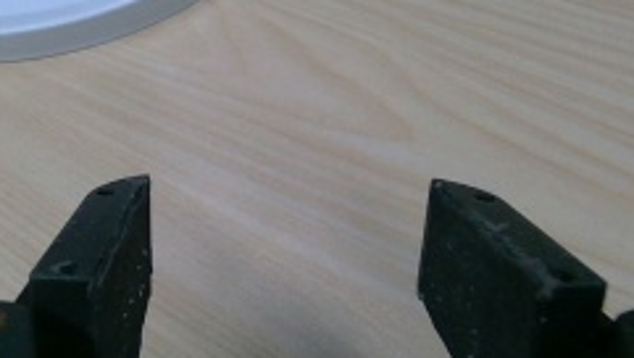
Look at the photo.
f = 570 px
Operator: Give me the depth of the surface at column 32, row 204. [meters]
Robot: 0.155
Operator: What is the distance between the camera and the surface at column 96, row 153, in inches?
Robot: 6.5
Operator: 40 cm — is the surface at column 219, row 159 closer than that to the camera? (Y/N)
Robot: Y
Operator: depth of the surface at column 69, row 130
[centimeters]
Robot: 17.1
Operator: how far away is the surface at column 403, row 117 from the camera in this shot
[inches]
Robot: 7.1
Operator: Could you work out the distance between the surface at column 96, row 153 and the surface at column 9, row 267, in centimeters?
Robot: 4.1
